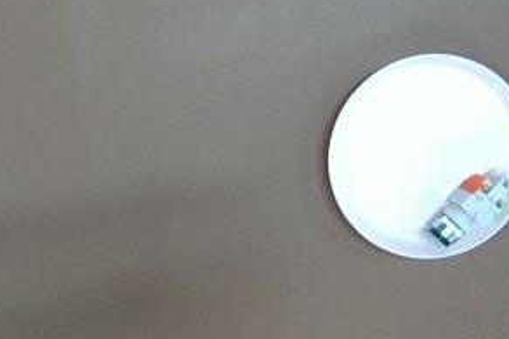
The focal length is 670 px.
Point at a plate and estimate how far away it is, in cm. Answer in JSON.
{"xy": [405, 141], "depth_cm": 61.5}
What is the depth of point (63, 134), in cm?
62.3
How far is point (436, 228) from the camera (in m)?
0.606
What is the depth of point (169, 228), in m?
0.634
